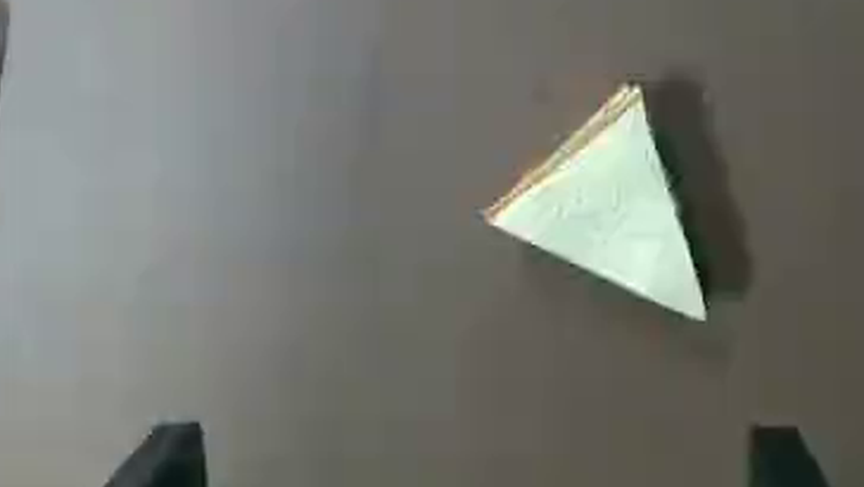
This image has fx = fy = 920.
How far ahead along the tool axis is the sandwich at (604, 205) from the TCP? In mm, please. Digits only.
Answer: 383
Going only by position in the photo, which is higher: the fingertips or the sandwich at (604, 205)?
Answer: the sandwich at (604, 205)
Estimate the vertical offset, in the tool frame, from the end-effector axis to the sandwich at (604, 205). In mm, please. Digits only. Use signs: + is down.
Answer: 43
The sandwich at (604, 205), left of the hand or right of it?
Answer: right
